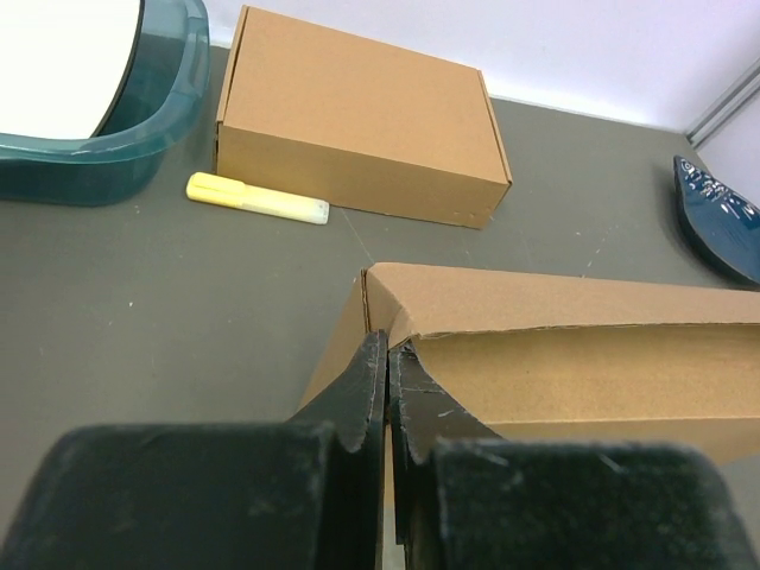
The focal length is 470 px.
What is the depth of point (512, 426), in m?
0.187
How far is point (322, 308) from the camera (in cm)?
36.9
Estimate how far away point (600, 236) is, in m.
0.527
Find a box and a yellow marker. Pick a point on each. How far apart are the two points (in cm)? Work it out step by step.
Box: pixel (352, 121), depth ≈ 40.4 cm
Yellow marker: pixel (209, 189), depth ≈ 37.7 cm
Gap across the image ≈ 13.1 cm
Depth gap = 40.4 - 37.7 = 2.7 cm
Distance = sqrt(gap across the image^2 + depth gap^2) = sqrt(13.1^2 + 2.7^2) = 13.4 cm
